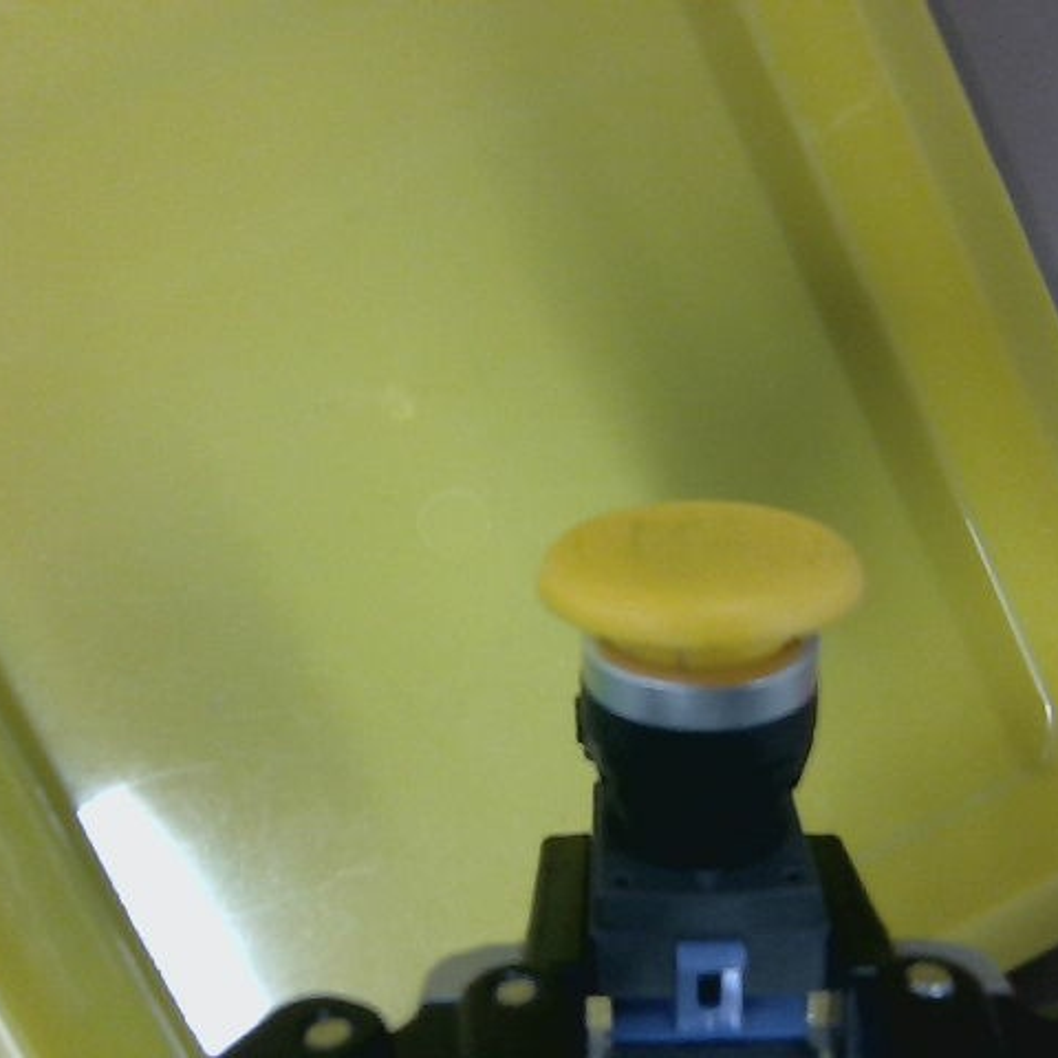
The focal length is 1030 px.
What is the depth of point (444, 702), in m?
0.238
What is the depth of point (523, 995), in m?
0.111
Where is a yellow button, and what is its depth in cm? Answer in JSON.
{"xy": [702, 585], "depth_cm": 13.0}
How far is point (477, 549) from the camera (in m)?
0.237
